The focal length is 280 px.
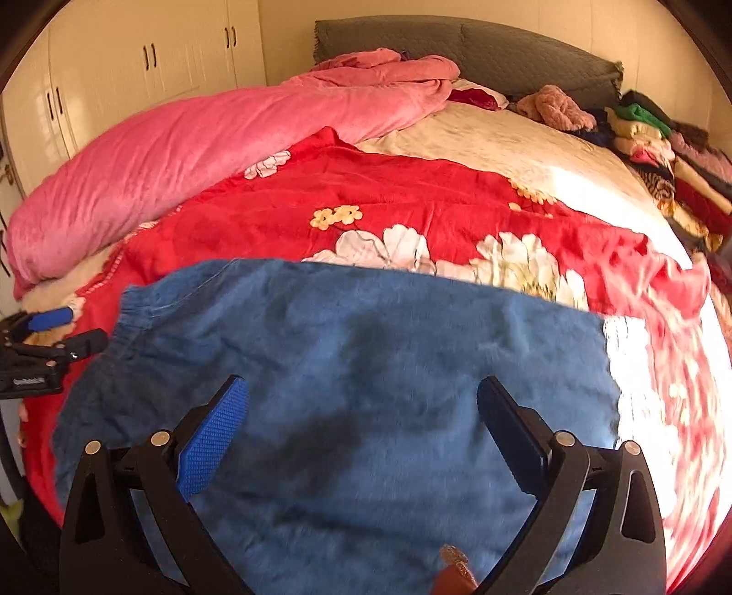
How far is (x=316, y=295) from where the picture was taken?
20.9 centimetres

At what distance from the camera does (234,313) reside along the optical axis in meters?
0.198

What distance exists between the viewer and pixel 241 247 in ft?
0.862

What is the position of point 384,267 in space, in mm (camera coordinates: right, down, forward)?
(18, -30, 244)

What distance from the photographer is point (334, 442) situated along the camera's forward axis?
0.140 meters

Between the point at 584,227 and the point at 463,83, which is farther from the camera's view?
the point at 463,83

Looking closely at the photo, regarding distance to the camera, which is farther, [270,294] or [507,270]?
[507,270]

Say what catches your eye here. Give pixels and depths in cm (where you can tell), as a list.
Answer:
- pink duvet (206, 151): 36.6 cm
- red floral blanket (389, 202)
- bed (526, 151): 58.7 cm

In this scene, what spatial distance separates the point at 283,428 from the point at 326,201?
26.7 centimetres

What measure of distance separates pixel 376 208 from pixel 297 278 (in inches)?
4.42

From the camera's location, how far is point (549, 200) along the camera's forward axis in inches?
11.90

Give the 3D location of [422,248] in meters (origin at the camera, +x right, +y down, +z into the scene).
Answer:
(0.055, -0.050, 0.256)

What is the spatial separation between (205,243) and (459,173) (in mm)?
342

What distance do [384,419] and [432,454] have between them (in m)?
0.035

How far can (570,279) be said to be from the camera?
23.1cm

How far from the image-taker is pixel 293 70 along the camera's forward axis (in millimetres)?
1826

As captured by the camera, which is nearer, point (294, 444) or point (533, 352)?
point (294, 444)

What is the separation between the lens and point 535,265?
0.242 meters
